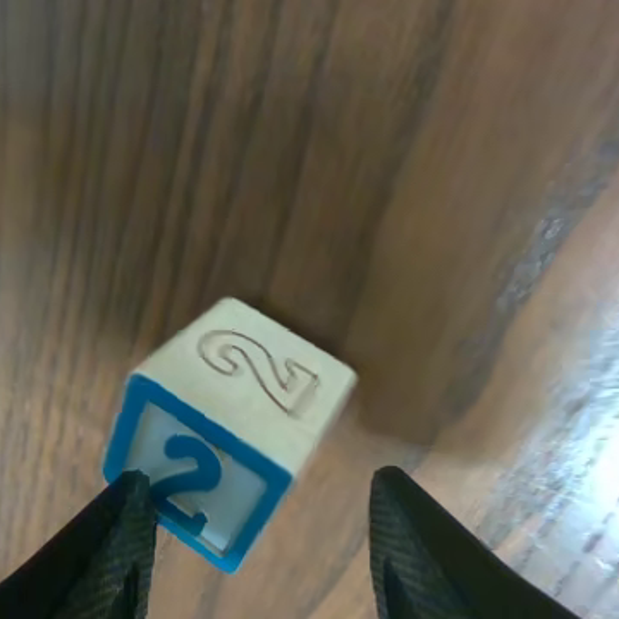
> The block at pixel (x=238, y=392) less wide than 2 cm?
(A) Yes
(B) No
B
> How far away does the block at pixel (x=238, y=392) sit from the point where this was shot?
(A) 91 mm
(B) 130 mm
A
